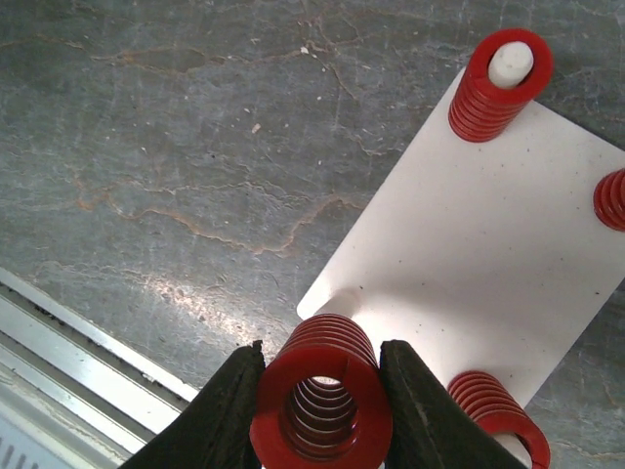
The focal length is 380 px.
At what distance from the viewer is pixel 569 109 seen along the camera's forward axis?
7.73 inches

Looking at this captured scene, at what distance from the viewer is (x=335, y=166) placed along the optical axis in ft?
0.72

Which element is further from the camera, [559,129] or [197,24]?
[197,24]

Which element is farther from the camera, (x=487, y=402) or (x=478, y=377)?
(x=478, y=377)

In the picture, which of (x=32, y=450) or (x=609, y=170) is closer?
(x=609, y=170)

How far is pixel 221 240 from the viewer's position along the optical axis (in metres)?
0.23

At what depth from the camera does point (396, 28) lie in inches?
8.46

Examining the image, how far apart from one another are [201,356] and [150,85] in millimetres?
174

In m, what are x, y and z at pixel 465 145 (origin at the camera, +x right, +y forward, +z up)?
(0.080, 0.193, 0.045)

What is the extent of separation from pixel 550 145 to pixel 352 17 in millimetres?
130

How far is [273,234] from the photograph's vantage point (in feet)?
0.73

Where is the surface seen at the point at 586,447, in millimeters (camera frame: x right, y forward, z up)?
(139, 189, -107)

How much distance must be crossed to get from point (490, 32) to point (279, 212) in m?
0.15

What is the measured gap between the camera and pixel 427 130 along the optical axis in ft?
0.65

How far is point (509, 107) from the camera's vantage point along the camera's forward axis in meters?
0.15

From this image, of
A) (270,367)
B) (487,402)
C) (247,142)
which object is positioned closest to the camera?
(270,367)

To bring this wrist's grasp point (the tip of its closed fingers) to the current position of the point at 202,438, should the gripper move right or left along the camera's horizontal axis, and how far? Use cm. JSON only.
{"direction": "left", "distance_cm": 1.6}

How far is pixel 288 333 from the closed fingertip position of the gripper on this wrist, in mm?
127

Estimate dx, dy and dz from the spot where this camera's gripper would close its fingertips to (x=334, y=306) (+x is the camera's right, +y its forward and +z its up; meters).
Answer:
(0.012, 0.105, -0.006)

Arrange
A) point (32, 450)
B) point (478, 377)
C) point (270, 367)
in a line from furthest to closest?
point (32, 450)
point (478, 377)
point (270, 367)

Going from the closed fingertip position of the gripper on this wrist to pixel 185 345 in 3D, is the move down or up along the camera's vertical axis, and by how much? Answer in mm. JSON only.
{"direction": "down", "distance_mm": 36}

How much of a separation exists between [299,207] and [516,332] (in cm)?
13.1

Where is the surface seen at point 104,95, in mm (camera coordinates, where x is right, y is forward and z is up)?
(-137, 249, 91)

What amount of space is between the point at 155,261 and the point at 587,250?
0.24 metres

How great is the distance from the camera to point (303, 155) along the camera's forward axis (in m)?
0.22

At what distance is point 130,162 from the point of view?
244mm

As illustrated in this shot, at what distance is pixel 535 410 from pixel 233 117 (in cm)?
23.3
